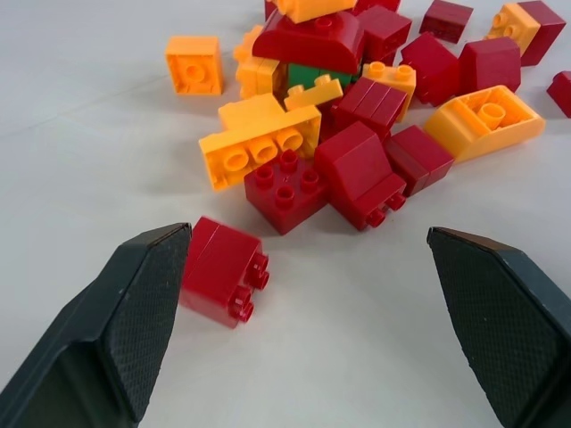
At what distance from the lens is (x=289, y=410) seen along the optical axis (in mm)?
131

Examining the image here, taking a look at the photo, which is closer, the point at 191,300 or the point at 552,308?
the point at 552,308

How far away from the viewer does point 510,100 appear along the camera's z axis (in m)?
0.198

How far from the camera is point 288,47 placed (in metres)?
0.193

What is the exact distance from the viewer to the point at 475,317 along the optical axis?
7.7 centimetres

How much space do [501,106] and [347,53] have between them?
0.313 ft

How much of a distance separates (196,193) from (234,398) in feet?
0.326

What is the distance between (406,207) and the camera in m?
0.183

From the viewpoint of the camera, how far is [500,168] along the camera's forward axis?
0.198 metres

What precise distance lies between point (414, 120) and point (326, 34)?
78mm

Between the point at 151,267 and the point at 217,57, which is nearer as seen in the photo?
the point at 151,267

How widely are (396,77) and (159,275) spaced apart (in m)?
0.175

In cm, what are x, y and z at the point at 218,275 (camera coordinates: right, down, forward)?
(-2.6, 2.4, 13.6)

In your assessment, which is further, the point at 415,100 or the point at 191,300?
the point at 415,100

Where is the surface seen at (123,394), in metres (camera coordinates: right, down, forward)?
(-0.029, 0.032, 0.063)

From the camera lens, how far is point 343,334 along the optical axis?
0.146 metres

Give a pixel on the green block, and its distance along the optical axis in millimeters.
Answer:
(309,75), 203 millimeters

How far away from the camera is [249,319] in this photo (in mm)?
149
